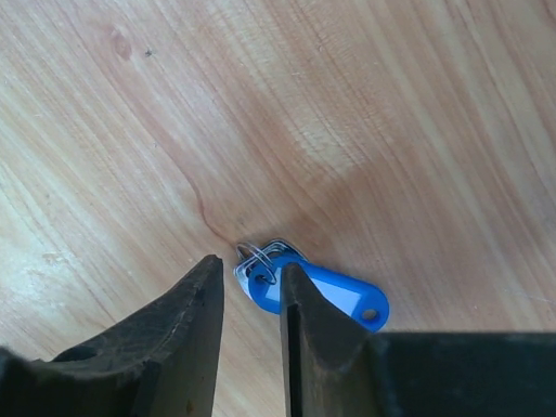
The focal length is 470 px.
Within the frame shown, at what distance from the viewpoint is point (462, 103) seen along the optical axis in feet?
0.416

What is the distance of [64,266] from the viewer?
0.169 m

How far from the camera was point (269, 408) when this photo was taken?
0.189 metres

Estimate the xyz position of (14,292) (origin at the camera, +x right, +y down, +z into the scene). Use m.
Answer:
(-0.103, 0.033, 0.178)

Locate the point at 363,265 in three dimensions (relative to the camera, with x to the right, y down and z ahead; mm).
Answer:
(28, 19, 153)

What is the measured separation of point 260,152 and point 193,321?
0.196 feet

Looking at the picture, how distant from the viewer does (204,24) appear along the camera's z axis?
12.5cm

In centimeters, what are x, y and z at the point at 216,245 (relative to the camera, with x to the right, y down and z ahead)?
(-2.1, 1.2, 15.6)

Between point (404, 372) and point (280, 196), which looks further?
point (280, 196)

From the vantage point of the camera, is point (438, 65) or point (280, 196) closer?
point (438, 65)

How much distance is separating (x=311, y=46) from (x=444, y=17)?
34mm

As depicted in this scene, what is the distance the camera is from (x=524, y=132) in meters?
0.128

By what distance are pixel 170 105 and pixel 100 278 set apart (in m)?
0.073

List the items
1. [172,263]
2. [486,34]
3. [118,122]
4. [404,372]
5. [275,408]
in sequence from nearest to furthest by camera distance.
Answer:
[404,372], [486,34], [118,122], [172,263], [275,408]

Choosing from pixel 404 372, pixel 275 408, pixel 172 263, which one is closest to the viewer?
pixel 404 372

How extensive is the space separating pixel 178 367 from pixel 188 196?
76 millimetres

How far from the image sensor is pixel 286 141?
5.41 inches

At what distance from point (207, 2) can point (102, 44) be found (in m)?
0.033

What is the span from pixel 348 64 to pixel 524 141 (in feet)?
0.174

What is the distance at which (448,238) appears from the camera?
0.145 m

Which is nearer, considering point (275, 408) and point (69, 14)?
point (69, 14)

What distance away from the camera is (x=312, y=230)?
14.9 cm

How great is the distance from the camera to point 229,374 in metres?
0.183
